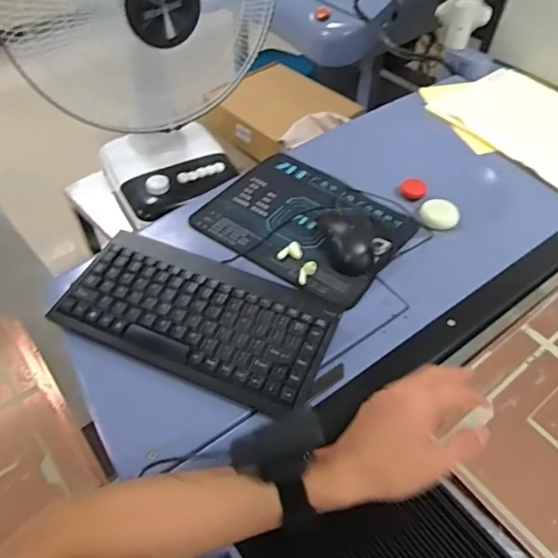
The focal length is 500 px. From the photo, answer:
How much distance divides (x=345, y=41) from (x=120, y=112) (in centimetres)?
107.1

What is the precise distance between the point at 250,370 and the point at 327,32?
1318 millimetres

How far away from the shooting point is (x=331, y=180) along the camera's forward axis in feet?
2.414

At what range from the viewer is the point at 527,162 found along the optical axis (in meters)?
0.776

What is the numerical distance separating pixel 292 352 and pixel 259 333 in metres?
0.042

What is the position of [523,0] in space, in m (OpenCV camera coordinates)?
(0.442, -0.503, 0.902)

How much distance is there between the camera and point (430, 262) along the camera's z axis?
641 mm

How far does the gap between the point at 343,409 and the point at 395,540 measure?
122 mm

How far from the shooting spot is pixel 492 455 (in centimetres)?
46.5

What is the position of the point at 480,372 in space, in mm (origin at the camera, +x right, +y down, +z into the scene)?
(210, 97, 521)

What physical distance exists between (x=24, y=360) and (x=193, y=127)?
24.88 inches

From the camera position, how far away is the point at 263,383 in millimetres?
496

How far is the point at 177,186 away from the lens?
1.059 meters

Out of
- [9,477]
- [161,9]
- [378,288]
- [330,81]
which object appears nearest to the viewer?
[378,288]

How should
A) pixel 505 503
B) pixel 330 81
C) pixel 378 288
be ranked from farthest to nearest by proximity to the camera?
pixel 330 81 > pixel 378 288 > pixel 505 503

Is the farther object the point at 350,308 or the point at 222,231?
the point at 222,231

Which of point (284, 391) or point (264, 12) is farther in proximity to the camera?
point (264, 12)

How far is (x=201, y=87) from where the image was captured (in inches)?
39.68

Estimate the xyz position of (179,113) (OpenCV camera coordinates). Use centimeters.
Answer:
(-20.3, -33.8, 101.8)

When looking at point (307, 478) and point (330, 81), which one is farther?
point (330, 81)

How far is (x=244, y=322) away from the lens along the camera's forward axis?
54.0cm

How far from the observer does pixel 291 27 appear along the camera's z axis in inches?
61.25

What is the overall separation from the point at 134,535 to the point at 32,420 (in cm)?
43.8
